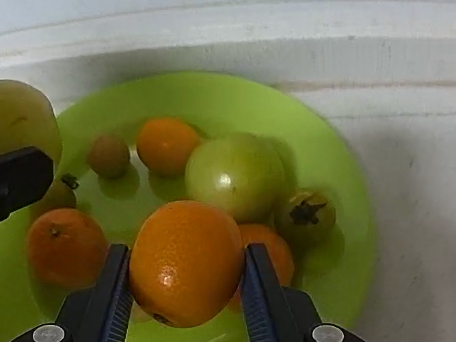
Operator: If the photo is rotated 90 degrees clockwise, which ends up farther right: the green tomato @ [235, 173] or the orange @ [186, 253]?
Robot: the green tomato
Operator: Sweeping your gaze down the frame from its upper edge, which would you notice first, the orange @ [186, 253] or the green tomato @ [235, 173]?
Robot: the green tomato
